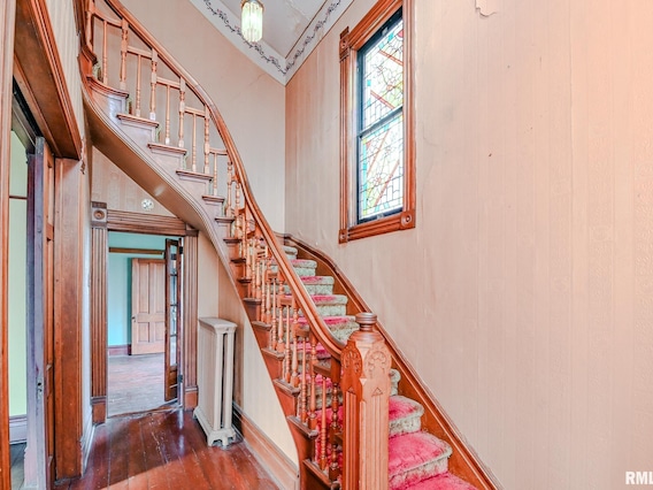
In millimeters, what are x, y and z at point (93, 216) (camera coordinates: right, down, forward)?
(-2262, -274, 3544)

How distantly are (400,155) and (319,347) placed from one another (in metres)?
1.57

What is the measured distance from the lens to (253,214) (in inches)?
112

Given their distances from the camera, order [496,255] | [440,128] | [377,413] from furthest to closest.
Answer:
[440,128]
[496,255]
[377,413]

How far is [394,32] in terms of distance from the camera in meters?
2.98

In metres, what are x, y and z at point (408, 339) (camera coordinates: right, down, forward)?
(0.57, 0.66, 2.61)

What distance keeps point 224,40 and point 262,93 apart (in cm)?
74

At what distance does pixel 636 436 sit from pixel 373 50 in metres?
3.07

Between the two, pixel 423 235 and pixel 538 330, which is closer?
pixel 538 330

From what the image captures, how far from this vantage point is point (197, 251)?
414 centimetres

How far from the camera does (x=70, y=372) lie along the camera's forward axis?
7.95 ft

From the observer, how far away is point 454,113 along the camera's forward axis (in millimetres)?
2346

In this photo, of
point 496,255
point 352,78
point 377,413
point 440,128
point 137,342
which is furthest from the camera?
point 137,342

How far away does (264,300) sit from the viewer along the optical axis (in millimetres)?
2698

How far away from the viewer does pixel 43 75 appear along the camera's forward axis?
149cm

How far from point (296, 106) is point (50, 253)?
10.3 feet

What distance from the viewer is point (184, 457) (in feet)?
9.73

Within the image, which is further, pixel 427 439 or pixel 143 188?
pixel 143 188

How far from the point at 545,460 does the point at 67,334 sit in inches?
112

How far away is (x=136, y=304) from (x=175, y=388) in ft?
12.2

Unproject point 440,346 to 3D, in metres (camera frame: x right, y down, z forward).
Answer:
(0.71, 0.63, 2.36)

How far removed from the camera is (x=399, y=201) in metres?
2.85

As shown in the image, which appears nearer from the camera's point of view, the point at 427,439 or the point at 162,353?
the point at 427,439
